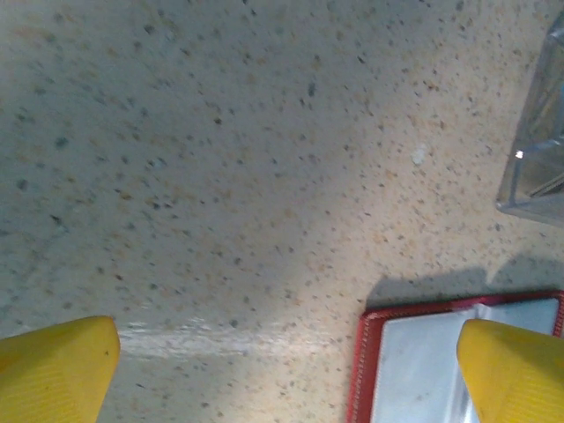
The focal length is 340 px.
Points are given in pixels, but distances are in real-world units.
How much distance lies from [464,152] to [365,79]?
0.07 metres

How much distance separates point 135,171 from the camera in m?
0.12

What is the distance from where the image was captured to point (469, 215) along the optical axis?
185 millimetres

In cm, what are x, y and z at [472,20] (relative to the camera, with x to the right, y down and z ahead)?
(9.1, -9.1, 16.2)

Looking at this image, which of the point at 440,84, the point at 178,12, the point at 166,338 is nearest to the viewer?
the point at 178,12

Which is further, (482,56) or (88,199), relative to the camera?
(482,56)

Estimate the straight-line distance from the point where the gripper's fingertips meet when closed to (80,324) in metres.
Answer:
0.05

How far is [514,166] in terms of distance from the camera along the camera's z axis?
190mm

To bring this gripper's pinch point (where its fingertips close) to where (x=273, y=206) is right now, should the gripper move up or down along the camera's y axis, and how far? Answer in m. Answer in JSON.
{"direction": "up", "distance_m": 0.036}

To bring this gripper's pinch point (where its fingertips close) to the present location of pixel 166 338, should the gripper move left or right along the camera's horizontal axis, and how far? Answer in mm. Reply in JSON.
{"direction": "left", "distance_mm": 49}

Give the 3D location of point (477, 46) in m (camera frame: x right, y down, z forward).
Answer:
(0.095, -0.081, 0.166)

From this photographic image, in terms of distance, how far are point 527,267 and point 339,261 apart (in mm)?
134

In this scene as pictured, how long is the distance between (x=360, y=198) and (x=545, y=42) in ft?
0.44

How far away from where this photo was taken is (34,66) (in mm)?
109

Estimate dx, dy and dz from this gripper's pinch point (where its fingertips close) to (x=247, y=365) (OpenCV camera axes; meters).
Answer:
(-0.017, 0.036, 0.064)

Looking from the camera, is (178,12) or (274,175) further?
(274,175)

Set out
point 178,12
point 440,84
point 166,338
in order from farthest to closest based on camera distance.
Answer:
point 440,84 → point 166,338 → point 178,12

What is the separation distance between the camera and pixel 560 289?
226 mm

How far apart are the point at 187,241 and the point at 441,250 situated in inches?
5.20

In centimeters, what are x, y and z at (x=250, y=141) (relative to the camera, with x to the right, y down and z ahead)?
(-1.3, -2.8, 13.8)

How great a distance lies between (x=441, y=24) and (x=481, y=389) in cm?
15.2

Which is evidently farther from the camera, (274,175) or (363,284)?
(363,284)

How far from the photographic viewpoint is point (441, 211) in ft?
0.58

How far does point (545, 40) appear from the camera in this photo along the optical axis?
0.589 feet

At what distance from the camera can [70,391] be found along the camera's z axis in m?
0.07

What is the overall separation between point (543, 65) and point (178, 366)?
0.24m

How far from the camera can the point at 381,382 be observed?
0.578ft
